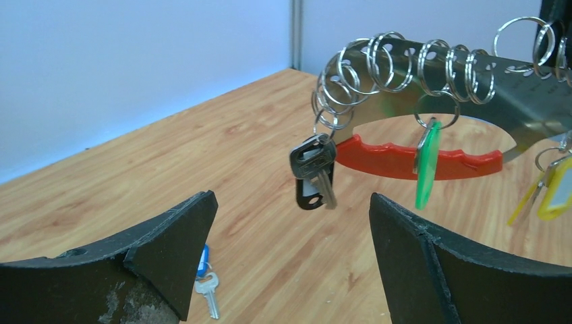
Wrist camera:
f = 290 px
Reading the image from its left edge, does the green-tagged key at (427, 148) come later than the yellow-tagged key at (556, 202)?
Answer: no
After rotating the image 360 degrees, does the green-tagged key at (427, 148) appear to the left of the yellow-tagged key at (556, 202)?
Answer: yes
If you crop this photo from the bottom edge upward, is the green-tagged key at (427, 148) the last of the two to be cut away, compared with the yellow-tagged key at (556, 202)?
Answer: yes
